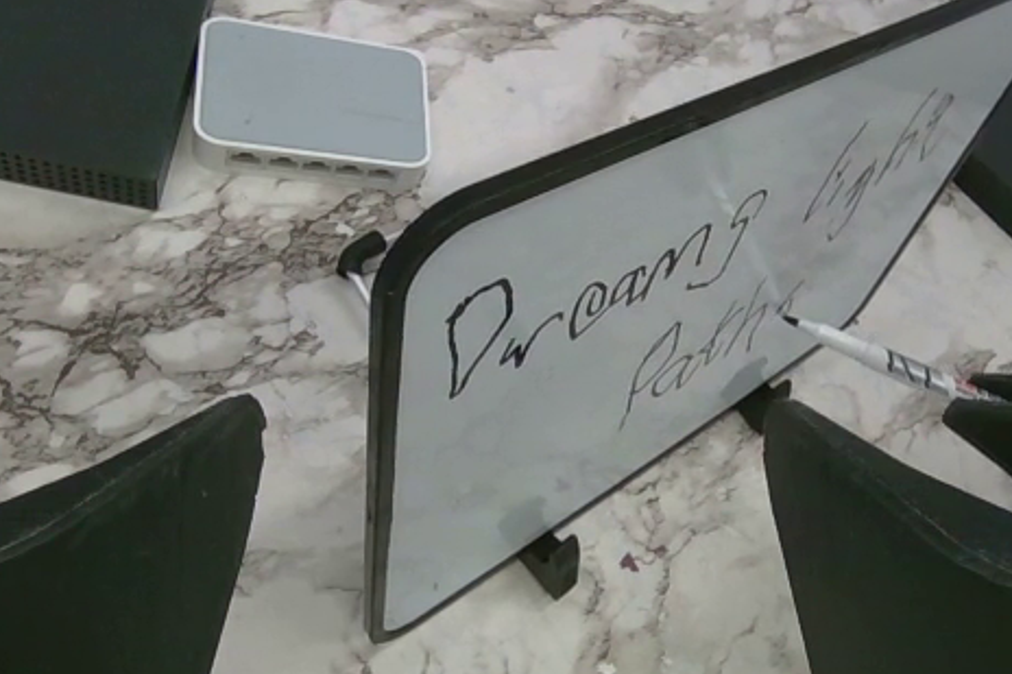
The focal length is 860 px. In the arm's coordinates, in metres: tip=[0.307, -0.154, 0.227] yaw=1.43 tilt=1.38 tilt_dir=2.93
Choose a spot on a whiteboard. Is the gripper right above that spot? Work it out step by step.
Whiteboard: at (583, 302)
Where the gripper would land: (376, 560)
Offset right in the picture ~ 0.033 m
Offset up in the picture ~ 0.052 m
Picture right, in the arm's axes = (cos(yaw), sin(yaw)) = (cos(1.43), sin(1.43)) = (0.140, 0.990)
Picture up, in the arm's axes = (-sin(yaw), cos(yaw)) = (-0.990, 0.140)
Move = offset right * picture right + offset up * picture up = 0.033 * (0.140, 0.990) + 0.052 * (-0.990, 0.140) = (-0.047, 0.040) m
Goal = tip + move = (0.307, -0.154) + (-0.047, 0.040) = (0.260, -0.114) m
Distance to move = sqrt((-0.047)**2 + 0.040**2) = 0.062 m
Lined up (within 0.02 m)? 0.062 >= 0.02, so no
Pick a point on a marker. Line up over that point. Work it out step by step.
Marker: at (875, 356)
Where the gripper would land: (376, 560)
Offset right in the picture ~ 0.186 m
Offset up in the picture ~ 0.090 m
Picture right, in the arm's axes = (cos(yaw), sin(yaw)) = (cos(1.43), sin(1.43)) = (0.140, 0.990)
Picture up, in the arm's axes = (-sin(yaw), cos(yaw)) = (-0.990, 0.140)
Move = offset right * picture right + offset up * picture up = 0.186 * (0.140, 0.990) + 0.090 * (-0.990, 0.140) = (-0.063, 0.197) m
Goal = tip + move = (0.307, -0.154) + (-0.063, 0.197) = (0.244, 0.043) m
Distance to move = sqrt((-0.063)**2 + 0.197**2) = 0.207 m
Already lined up (within 0.02 m)? 0.207 >= 0.02, so no
